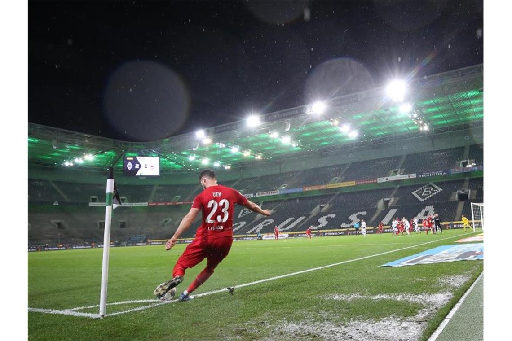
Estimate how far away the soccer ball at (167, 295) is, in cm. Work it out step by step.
Endpoints: (159, 299), (176, 289)
True size ~ 24.2 cm
Apparent size = sqrt((176 - 159)**2 + (299 - 289)**2) = 20 px
Focal length ~ 340 px
Depth = focal length * true size / apparent size = 340 * 24.2 / 20 = 411.4 cm
